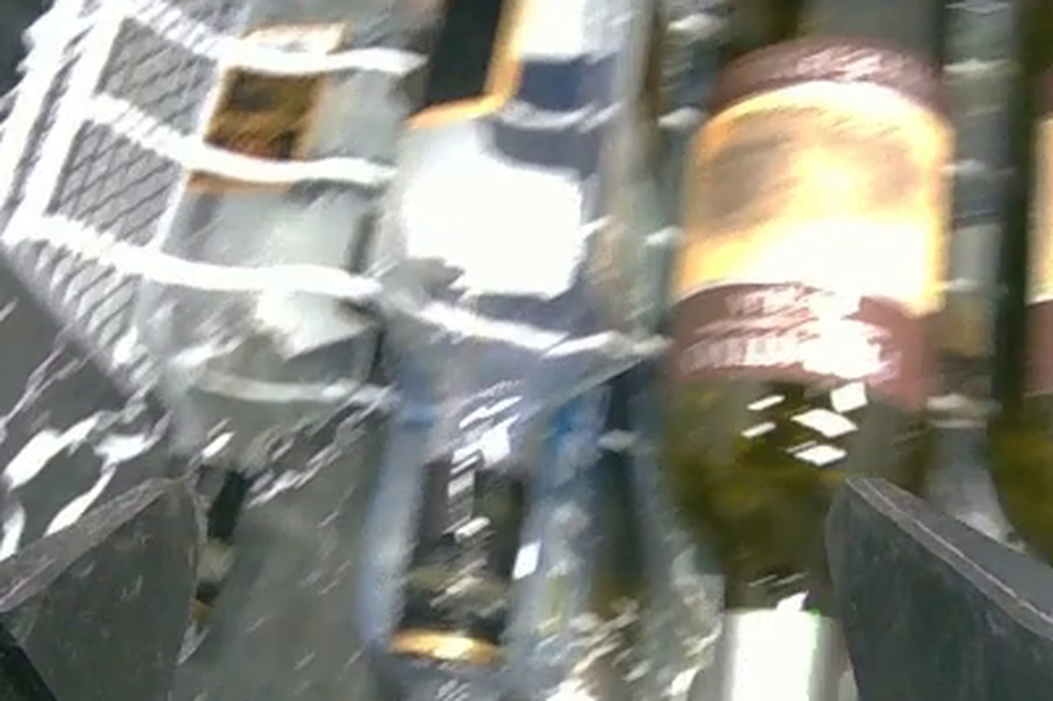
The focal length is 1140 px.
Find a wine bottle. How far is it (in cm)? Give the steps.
Location: (815, 187)
Edges: (669, 380), (928, 401)
Size in the image = √((928 − 669)² + (401 − 380)²) = 260 px
True size ≈ 6.5 cm
Depth = focal length × true size / size in the image = 1140 × 6.5 / 260 = 28.5 cm
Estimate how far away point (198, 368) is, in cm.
44.9
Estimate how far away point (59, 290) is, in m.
0.356
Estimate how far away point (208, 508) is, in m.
0.371
